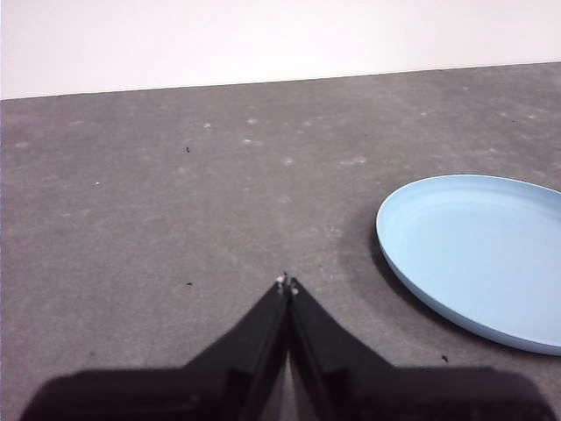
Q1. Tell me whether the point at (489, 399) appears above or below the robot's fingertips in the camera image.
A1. below

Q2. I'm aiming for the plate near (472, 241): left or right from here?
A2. right

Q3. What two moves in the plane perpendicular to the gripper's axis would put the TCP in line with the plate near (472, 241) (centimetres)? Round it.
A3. right by 15 cm / down by 7 cm

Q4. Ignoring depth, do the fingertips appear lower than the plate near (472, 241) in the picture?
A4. yes

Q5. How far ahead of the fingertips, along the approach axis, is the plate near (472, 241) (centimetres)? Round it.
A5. 20 cm

